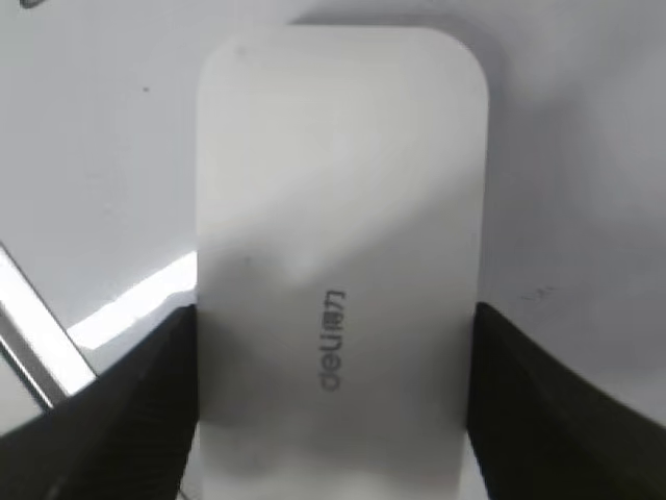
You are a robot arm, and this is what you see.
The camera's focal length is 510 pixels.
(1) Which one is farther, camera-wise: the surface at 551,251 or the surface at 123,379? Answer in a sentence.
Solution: Out of the surface at 551,251 and the surface at 123,379, the one further from the camera is the surface at 551,251.
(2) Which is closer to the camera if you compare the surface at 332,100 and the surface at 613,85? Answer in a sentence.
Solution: Of the surface at 332,100 and the surface at 613,85, nearest the camera position is the surface at 332,100.
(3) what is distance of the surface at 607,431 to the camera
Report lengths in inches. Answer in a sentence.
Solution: The z-distance from the camera to the surface at 607,431 is 3 inches.
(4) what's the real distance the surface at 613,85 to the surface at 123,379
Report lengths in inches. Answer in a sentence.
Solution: In the real scene, the surface at 613,85 and the surface at 123,379 are separated by 5 inches, point to point.
